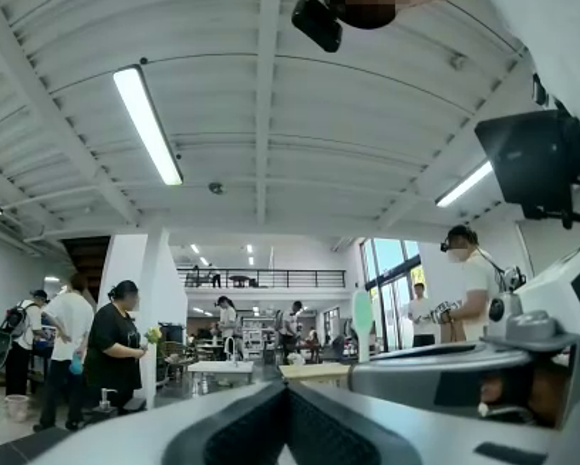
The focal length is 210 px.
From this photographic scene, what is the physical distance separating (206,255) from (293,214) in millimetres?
1783

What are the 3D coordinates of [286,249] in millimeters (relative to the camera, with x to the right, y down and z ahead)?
(-60, 288, 3670)

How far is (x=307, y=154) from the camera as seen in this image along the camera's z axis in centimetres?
196.6

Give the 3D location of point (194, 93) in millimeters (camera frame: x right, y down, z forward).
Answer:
(-655, -1011, 1374)

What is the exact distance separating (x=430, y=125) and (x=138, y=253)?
141.27 inches

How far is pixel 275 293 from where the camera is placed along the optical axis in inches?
133.21

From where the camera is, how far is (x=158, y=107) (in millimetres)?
1412

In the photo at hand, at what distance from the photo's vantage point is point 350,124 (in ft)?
5.492

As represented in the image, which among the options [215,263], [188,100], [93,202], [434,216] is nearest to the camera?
[188,100]

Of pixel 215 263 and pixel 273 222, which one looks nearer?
pixel 273 222

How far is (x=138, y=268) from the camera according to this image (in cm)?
252.2

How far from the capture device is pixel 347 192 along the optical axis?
2457mm

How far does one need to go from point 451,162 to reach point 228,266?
3418 millimetres

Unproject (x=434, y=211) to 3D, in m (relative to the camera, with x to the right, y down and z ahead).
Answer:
(1.980, -0.364, 2.708)

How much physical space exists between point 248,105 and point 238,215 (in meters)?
1.457

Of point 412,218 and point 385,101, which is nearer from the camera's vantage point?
point 385,101

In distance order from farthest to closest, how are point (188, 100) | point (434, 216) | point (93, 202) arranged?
point (434, 216), point (93, 202), point (188, 100)

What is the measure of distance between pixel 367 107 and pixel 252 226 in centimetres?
181.1

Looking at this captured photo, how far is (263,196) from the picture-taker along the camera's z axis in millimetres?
2306

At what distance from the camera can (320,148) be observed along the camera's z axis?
6.251 feet

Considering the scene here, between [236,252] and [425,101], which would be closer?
[425,101]

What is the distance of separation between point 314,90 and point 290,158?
0.684m

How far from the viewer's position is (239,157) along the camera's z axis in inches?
77.49
